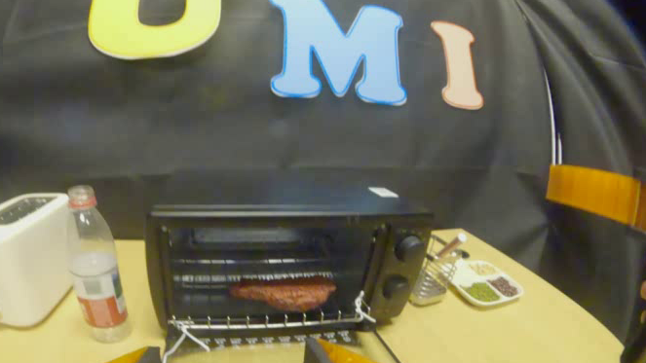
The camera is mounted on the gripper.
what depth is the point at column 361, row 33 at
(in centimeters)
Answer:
71.8 centimeters
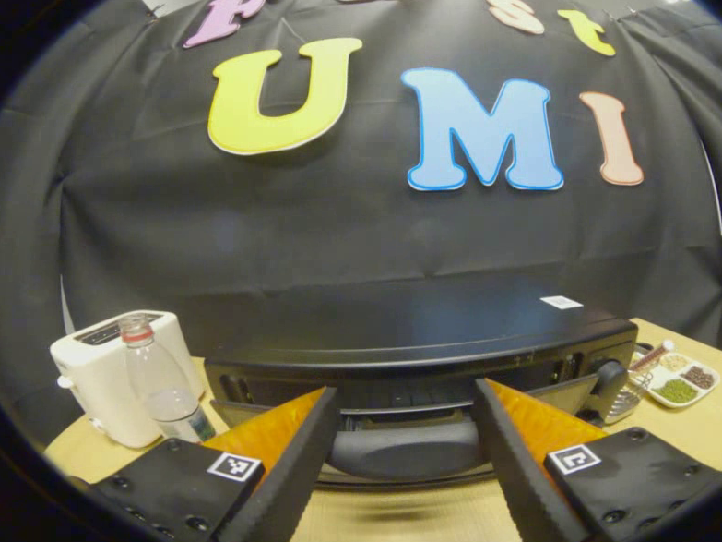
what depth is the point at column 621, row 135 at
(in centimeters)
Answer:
47.7 centimeters
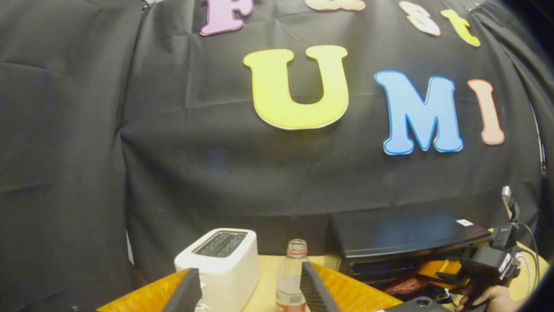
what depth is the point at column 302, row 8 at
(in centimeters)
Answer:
73.2 centimeters
